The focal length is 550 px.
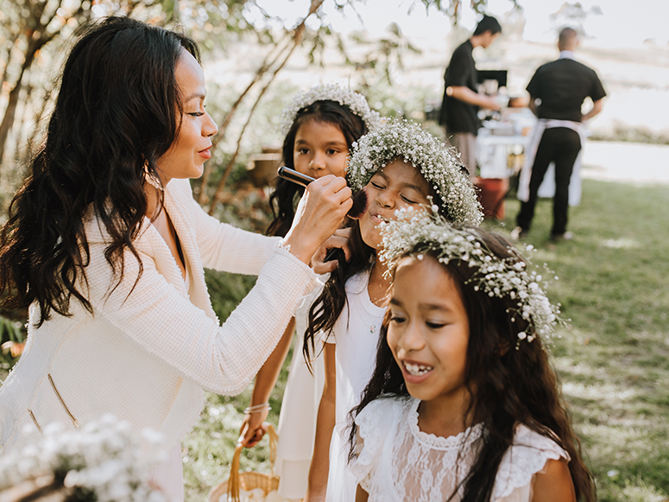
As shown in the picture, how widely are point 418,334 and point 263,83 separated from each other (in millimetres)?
9124

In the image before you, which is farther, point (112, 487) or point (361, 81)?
point (361, 81)

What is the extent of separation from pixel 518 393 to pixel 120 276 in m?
1.01

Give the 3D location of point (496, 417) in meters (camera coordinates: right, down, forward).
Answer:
(0.39, 0.40, 1.30)

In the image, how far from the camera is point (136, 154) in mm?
1481

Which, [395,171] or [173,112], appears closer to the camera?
[173,112]

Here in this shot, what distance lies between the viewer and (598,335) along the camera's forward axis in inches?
166

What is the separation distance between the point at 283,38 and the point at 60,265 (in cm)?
292

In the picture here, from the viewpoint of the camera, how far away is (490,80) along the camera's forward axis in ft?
23.5

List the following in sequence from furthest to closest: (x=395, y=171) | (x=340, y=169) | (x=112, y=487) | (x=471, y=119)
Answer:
(x=471, y=119) → (x=340, y=169) → (x=395, y=171) → (x=112, y=487)

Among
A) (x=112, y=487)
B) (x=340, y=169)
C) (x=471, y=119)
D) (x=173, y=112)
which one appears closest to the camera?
(x=112, y=487)

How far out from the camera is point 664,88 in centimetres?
1991

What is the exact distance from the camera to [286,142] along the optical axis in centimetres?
275

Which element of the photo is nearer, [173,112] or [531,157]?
[173,112]

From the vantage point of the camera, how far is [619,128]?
1745 cm

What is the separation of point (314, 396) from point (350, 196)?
0.95m

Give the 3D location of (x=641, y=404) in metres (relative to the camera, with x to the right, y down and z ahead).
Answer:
(1.83, 0.92, 3.27)

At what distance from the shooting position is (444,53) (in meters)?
20.3

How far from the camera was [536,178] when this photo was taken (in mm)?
6326

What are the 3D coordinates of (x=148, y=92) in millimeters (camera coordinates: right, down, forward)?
(-491, -418, 1454)

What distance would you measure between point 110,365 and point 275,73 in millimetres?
2566

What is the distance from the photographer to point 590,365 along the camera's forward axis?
12.3 feet

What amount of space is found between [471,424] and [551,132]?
18.7ft
